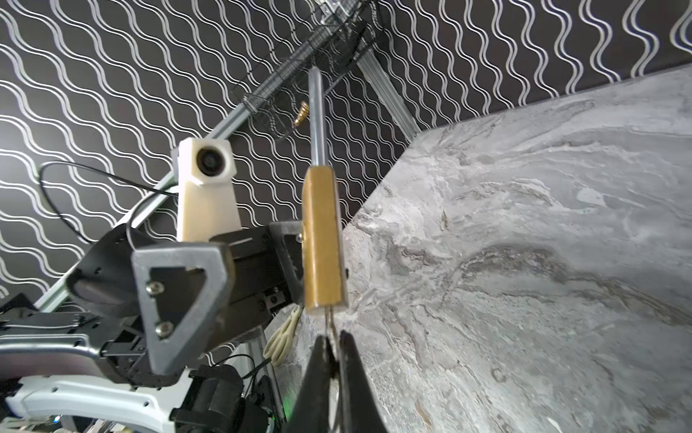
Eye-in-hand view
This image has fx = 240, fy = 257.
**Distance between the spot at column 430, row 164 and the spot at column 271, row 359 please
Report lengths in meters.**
0.550 m.

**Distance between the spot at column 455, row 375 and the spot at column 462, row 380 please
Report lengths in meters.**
0.009 m.

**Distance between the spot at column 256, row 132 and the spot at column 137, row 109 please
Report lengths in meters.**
0.245 m.

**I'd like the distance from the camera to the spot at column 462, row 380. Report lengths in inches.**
10.4 in.

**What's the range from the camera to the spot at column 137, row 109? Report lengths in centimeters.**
51.7 cm.

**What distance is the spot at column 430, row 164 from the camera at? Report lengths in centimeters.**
59.5 cm.

